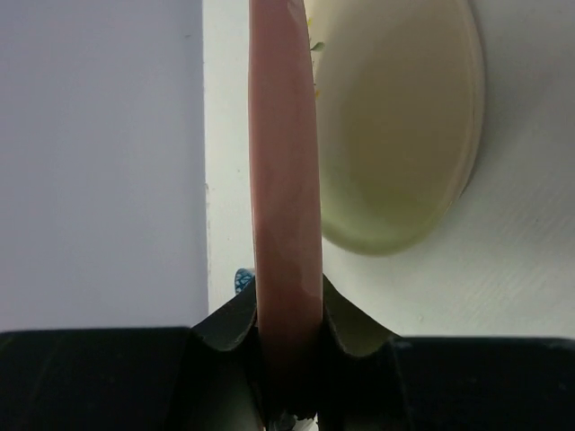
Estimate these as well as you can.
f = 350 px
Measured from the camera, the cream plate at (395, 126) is twenty centimetres away.
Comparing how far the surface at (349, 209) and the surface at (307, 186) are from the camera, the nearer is the surface at (307, 186).
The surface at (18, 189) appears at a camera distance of forty-six centimetres.
